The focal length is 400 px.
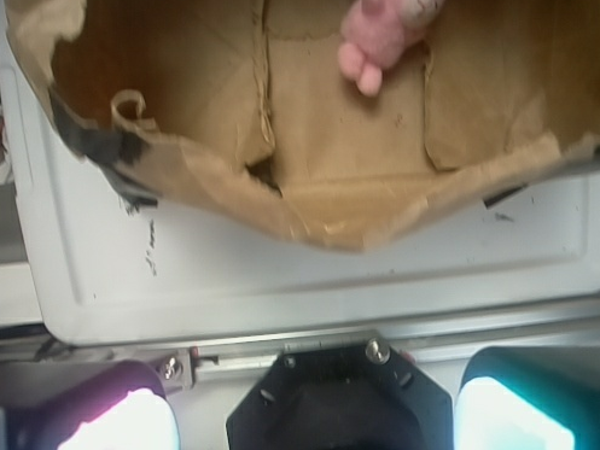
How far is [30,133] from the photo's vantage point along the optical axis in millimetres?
275

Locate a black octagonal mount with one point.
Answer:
(338, 422)

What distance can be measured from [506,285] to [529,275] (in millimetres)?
18

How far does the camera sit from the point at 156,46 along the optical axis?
25.0 cm

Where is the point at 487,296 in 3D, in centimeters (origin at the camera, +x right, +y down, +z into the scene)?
(13.1, 4.9, 27.3)

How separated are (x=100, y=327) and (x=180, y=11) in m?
0.228

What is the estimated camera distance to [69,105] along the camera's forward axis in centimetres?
12.8

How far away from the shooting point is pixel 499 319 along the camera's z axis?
0.273 meters

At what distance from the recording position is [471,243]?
274 mm

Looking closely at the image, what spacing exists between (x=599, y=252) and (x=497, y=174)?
0.646 ft

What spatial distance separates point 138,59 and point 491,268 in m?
0.272

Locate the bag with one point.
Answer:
[332, 222]

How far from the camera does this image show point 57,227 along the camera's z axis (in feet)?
0.931

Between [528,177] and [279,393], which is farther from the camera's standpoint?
[279,393]

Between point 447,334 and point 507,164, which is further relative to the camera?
point 447,334

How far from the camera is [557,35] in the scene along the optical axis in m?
0.231

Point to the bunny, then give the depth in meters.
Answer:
(392, 17), 0.222 meters

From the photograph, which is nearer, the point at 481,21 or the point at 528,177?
the point at 528,177

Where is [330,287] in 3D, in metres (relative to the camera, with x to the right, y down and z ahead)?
(0.021, 0.044, 0.280)

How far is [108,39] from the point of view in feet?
0.784
